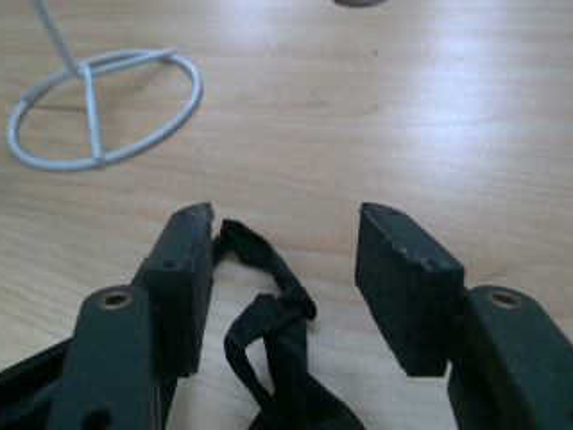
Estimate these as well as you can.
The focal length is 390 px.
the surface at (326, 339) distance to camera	15.1 cm.
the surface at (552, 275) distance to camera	16.2 cm.
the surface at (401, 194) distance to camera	19.4 cm.
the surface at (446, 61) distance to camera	26.4 cm.
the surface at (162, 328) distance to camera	7.3 cm.
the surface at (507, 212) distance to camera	18.3 cm.
